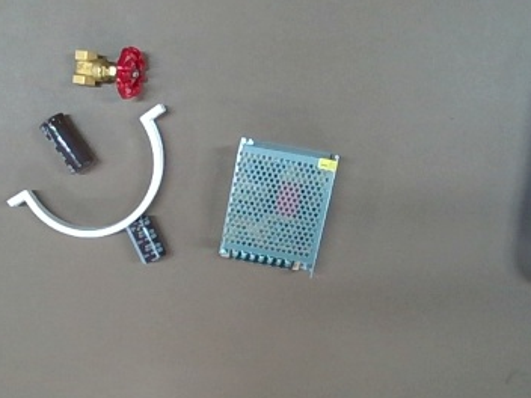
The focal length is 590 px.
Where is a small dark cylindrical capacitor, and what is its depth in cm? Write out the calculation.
Location: (59, 128)
Edge pixels: (50, 117), (88, 168)
Size in the image = √((88 − 50)² + (168 − 117)²) = 64 px
True size ≈ 6.6 cm
Distance from the camera = focal length × true size ÷ size in the image = 590 × 6.6 ÷ 64 = 60.8 cm
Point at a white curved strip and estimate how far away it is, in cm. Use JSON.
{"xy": [26, 199], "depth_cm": 63.6}
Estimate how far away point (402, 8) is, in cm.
58.6
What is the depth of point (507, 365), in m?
0.650
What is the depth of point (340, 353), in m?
0.663
